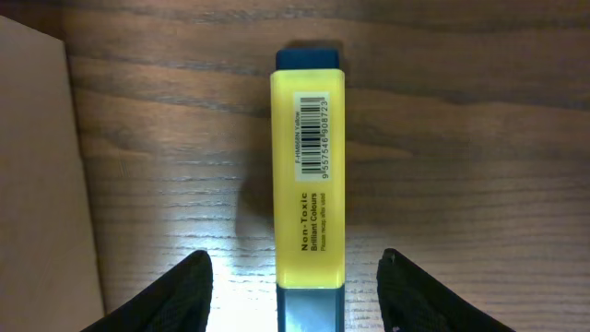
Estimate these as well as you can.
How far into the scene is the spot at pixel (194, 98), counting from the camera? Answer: I'd say 11.6 centimeters.
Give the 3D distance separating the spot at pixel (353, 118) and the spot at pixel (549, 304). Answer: Roughly 10.6 centimeters in a straight line.
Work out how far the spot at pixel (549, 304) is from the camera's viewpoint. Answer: 11.6 centimeters from the camera.
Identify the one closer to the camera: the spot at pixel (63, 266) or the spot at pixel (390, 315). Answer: The spot at pixel (390, 315) is closer to the camera.
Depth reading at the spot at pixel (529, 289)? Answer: I'd say 11.6 centimeters.
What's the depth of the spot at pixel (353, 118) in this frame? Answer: Somewhere near 11.4 centimeters.
